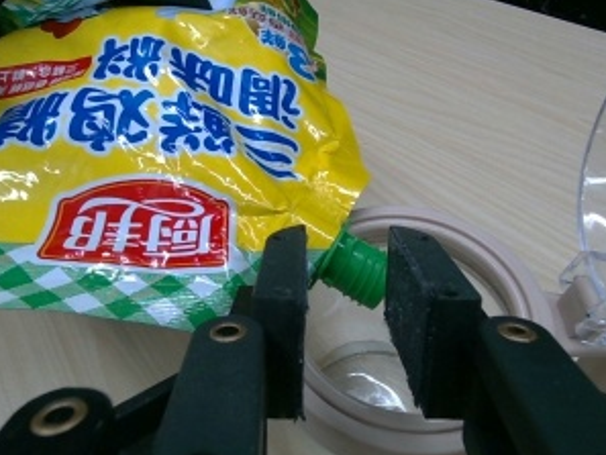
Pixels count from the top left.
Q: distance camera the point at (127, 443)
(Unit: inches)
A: 2.6in
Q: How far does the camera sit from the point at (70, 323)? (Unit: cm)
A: 23.2cm
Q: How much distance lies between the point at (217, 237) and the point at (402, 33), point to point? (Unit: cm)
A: 42.6cm
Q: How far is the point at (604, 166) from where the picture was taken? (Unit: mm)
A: 114mm
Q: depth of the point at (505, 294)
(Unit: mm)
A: 123mm
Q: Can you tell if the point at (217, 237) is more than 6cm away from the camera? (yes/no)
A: yes
